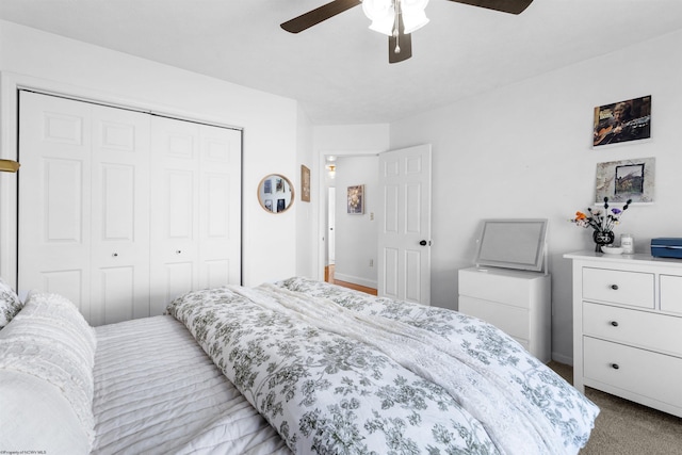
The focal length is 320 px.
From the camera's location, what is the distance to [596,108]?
8.27ft

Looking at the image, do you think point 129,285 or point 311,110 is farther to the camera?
point 311,110

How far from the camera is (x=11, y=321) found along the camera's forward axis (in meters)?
1.05

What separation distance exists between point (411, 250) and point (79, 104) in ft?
10.9

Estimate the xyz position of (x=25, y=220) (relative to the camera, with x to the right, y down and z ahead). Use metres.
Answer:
(-2.12, -0.05, 2.18)

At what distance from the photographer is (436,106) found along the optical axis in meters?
3.55

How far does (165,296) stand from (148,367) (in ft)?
5.70

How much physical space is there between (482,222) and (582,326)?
51.8 inches

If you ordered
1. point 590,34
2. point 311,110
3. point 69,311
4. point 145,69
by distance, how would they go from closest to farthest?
1. point 69,311
2. point 590,34
3. point 145,69
4. point 311,110

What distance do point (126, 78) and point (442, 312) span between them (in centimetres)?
283

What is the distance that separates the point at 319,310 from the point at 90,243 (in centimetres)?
197

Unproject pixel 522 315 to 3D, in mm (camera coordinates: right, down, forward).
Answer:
(1426, 694, 2543)

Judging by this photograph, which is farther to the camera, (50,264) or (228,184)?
(228,184)

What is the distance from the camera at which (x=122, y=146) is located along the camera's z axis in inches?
99.4

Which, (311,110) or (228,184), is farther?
(311,110)

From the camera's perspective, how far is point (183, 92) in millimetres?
2785

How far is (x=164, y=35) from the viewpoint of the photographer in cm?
226

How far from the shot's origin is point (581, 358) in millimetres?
2178

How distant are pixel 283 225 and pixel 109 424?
103 inches

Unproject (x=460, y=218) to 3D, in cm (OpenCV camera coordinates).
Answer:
(127, -9, 343)

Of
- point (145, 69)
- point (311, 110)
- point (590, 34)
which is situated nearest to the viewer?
point (590, 34)

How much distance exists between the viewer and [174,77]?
2736 mm

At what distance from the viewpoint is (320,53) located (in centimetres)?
248
